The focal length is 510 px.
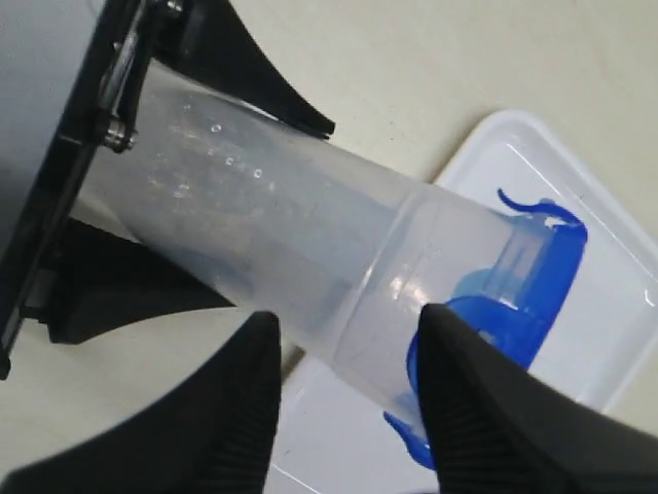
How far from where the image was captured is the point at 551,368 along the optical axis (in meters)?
0.326

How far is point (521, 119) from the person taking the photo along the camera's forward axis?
0.965ft

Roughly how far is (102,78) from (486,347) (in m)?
0.110

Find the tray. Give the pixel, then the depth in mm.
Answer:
(607, 341), 336 mm

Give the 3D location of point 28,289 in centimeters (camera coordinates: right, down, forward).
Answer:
(-8.7, 1.8, 14.9)

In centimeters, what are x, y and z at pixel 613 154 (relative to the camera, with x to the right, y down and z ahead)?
(18.0, -4.5, 32.3)

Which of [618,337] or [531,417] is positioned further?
[618,337]

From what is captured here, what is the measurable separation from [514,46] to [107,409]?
0.952 ft

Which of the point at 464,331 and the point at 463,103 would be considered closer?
the point at 464,331

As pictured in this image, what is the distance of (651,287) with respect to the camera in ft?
1.122

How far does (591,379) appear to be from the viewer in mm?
336

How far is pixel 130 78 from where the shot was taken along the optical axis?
13.6 centimetres

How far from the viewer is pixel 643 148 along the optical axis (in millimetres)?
329

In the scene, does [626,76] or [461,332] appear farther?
[626,76]

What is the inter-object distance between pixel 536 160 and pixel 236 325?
0.653 feet

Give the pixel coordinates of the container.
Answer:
[309,236]

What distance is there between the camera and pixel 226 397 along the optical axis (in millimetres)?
77

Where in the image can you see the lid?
(534, 279)

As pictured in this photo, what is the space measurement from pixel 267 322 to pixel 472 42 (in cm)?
23.7

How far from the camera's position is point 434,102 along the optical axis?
0.924ft
